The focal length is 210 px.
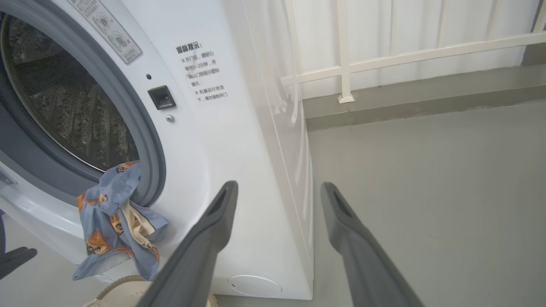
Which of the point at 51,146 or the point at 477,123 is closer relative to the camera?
the point at 51,146

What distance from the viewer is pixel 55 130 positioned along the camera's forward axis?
38.1 cm

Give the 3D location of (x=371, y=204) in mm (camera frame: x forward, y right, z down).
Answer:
(517, 242, 130)

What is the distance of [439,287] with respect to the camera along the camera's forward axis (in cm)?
35.2

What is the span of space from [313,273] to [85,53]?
0.487 metres

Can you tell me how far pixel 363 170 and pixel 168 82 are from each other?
56.9 cm

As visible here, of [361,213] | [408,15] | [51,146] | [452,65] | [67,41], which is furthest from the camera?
[452,65]

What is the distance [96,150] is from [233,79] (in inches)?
18.73

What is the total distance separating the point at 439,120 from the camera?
0.691 m

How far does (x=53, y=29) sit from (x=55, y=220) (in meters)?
0.379

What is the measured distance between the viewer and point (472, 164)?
0.528 meters

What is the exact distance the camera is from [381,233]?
0.457 meters

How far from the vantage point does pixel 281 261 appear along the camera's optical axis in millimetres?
297

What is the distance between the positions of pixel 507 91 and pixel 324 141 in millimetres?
605

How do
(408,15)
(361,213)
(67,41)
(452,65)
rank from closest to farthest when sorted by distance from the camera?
1. (67,41)
2. (361,213)
3. (408,15)
4. (452,65)

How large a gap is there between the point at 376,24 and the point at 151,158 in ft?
2.483

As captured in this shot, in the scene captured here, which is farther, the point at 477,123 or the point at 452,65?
the point at 452,65

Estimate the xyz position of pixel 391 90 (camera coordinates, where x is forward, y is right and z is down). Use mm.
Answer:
(796, 451, -238)

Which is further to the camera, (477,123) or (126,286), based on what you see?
(477,123)

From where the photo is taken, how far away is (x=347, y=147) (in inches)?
27.97

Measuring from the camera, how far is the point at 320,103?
85.0cm

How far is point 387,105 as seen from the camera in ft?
2.365

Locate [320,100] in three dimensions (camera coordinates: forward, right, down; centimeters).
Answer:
(86.8, 19.2, -21.4)
